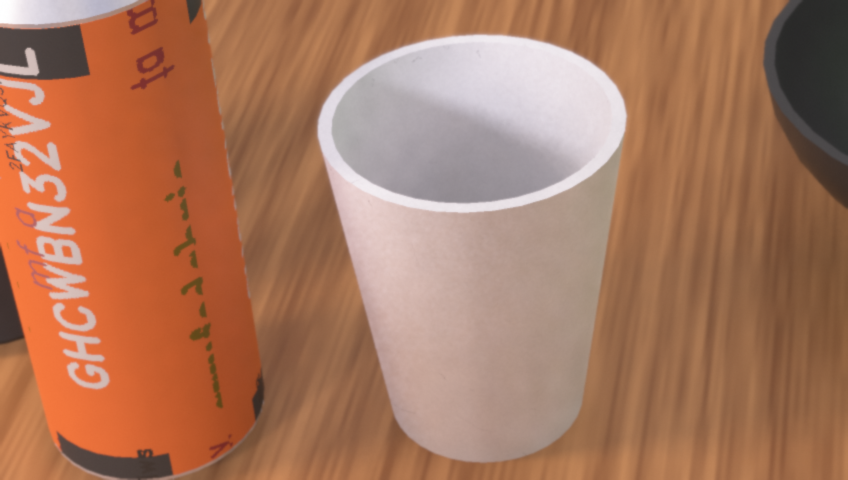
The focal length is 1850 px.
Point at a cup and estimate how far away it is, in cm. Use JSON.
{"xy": [484, 270], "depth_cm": 39.1}
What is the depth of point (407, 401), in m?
0.43
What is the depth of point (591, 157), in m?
0.42
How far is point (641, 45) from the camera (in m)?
0.57
